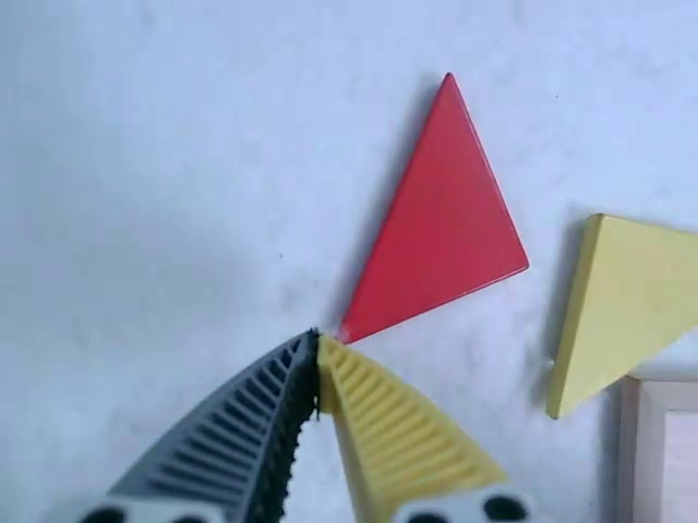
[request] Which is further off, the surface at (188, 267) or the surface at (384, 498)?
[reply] surface at (188, 267)
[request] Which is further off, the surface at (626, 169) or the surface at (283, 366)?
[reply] surface at (626, 169)
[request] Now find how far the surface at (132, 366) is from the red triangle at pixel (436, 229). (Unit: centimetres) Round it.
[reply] 10
